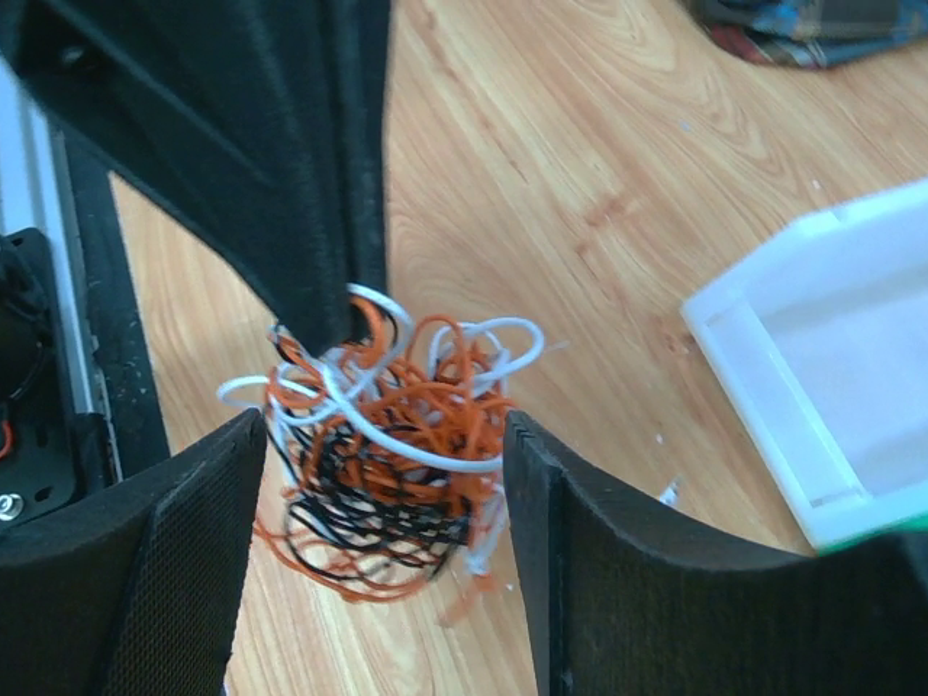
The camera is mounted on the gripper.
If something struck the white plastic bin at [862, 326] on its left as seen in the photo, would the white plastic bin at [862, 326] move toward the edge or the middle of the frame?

The edge.

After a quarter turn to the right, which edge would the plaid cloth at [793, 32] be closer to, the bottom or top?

Bottom.

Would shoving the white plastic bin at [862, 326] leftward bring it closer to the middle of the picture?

Yes.

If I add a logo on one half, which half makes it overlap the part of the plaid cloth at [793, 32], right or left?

Right.

